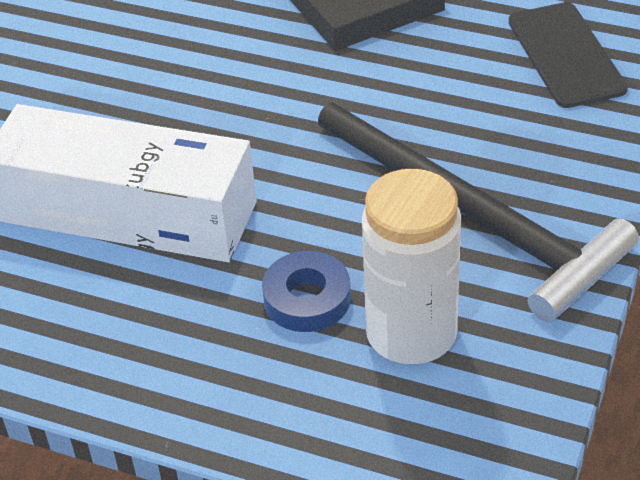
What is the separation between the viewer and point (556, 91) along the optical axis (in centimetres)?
128.5

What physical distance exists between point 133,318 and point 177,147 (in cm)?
14.6

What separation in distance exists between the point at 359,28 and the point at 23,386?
0.49 m

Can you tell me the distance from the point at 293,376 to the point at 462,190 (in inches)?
8.79

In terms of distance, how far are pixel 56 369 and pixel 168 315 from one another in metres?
0.10

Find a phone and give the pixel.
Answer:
(567, 55)

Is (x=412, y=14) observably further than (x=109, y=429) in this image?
Yes

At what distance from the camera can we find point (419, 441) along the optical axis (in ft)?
3.40

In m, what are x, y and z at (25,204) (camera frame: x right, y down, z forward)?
(-0.247, -0.030, 1.187)

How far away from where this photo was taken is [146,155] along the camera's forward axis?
3.796 ft

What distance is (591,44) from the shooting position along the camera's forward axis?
4.360ft

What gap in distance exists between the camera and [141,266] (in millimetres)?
1170

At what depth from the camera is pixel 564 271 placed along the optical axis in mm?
1109

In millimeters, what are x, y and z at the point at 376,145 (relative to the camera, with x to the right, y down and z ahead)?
(49, -82, 1225)

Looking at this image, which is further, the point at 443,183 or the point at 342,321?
the point at 342,321

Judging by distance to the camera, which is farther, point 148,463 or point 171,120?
point 171,120

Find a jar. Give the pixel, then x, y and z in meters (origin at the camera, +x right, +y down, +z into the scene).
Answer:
(411,265), at (0.065, 0.018, 0.997)

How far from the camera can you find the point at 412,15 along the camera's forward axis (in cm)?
137.1

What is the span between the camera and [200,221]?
1.14 m
